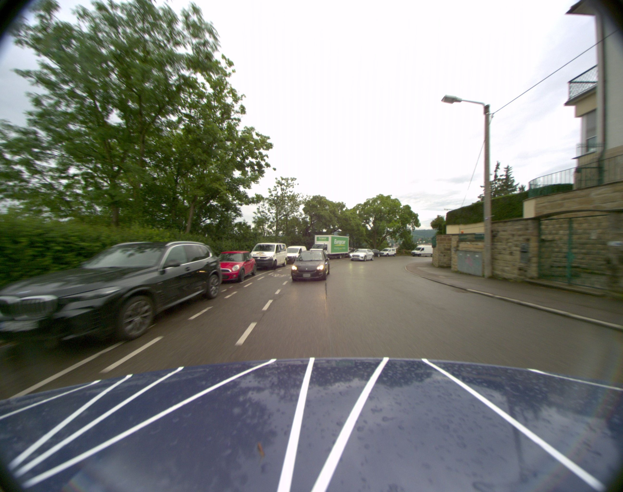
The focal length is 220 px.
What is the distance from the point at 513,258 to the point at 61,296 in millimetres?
13407

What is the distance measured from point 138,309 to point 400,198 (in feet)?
180

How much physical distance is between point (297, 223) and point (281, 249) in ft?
46.8

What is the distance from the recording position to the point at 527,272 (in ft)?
27.5

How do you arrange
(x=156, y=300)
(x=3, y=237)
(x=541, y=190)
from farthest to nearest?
1. (x=541, y=190)
2. (x=3, y=237)
3. (x=156, y=300)

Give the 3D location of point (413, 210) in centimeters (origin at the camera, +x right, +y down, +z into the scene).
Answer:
(2143, -811, 4675)

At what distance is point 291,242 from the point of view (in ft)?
109

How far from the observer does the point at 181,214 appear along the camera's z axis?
15.1 metres

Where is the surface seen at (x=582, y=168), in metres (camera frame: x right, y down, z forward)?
(13.69, -4.05, 11.11)

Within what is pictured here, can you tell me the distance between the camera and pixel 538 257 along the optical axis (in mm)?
8126

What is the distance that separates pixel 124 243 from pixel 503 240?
15549mm

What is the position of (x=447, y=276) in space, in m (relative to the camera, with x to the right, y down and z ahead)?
(7.81, 1.60, 12.65)

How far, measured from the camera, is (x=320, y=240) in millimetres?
30334

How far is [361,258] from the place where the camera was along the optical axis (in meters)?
28.7

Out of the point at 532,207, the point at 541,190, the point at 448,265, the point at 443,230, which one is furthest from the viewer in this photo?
the point at 443,230

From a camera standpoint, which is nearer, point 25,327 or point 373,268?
point 25,327

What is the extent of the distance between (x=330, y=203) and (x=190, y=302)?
112ft

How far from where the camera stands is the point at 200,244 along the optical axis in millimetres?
13686

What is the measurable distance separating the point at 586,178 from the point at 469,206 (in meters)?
10.0

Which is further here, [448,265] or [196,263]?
[448,265]

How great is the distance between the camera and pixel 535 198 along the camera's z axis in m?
11.0

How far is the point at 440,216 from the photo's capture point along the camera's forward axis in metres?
29.0

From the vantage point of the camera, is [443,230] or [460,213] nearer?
[460,213]
